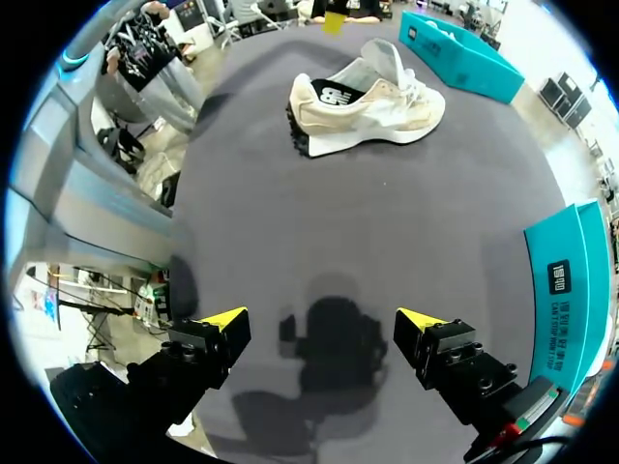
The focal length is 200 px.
pixel x=333, y=396 depth (from camera)	210 mm
which nearer pixel x=260, y=247 or pixel x=435, y=79	pixel x=260, y=247
far object pixel x=183, y=117 vs pixel x=190, y=275	pixel x=183, y=117
pixel x=435, y=79 to pixel x=328, y=316 dist	614 mm
